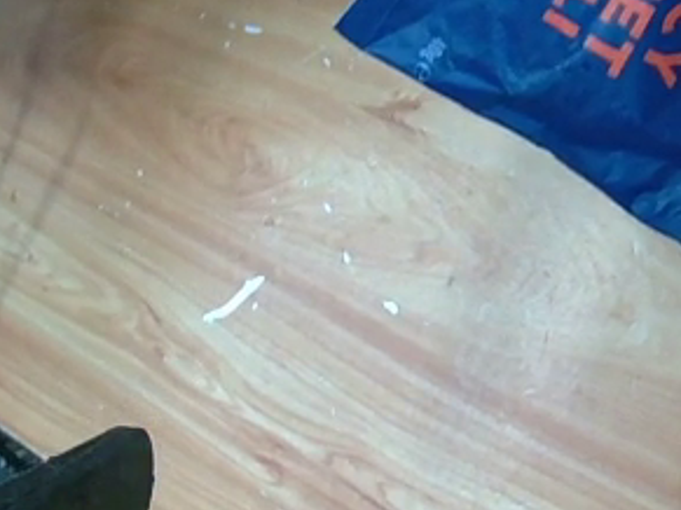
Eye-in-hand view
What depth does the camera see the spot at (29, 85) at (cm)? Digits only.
44.1
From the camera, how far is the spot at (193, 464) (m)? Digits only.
0.379
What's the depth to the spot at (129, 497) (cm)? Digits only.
14.4
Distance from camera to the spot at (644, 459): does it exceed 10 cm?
Yes
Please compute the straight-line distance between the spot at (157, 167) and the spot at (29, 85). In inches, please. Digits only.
3.5
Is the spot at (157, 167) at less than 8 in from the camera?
No
